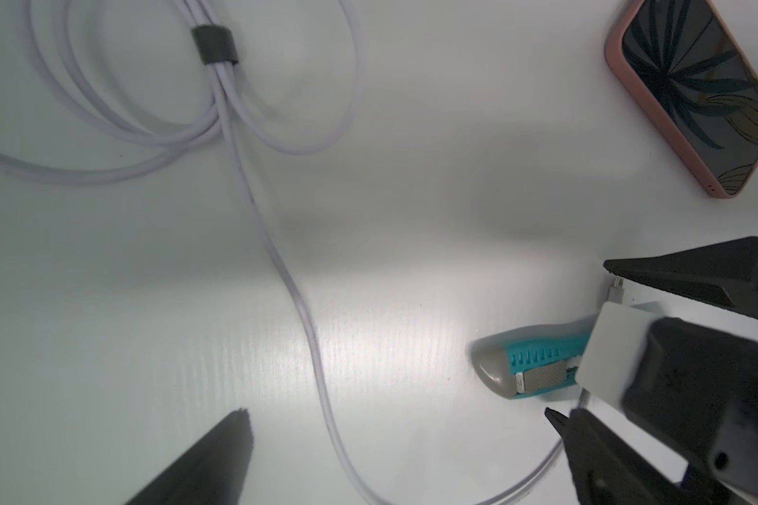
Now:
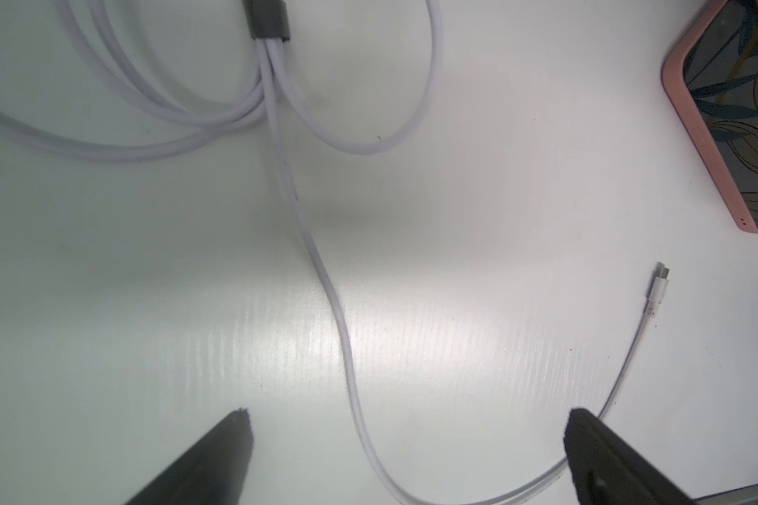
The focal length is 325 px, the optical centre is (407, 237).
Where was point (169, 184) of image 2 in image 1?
[141, 200]
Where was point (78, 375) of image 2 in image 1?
[70, 380]
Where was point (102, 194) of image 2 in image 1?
[82, 214]
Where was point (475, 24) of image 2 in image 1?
[411, 30]
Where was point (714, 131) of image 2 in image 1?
[664, 102]
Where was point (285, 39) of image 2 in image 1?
[234, 62]
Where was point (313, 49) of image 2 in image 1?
[261, 68]
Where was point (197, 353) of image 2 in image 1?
[177, 354]
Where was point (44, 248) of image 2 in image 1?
[34, 267]
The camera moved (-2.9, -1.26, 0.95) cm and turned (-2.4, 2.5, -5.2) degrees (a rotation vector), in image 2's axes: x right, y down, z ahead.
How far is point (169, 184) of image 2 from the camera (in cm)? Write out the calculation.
In image 1: (141, 200)
Lens distortion: small
With the camera's turn undone = (141, 200) rotated by (2.4, -2.5, 5.2) degrees = (120, 159)
Disparity in x = 120 - 169 = -49 px
Pixels from centre = 120 - 407 = -287 px
Depth = (focal length * move right - pixels from centre * move ahead) / disparity = (325 * (-2.9) - (-287) * 0.95) / (-49) = (-942.5 - (-272.65)) / (-49) = -669.85 / (-49) = 13.7 cm
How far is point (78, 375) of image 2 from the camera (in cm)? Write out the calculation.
In image 1: (70, 380)
Lens distortion: small, but non-square pixels can throw off triangulation
Depth by eye ~ 13.3 cm
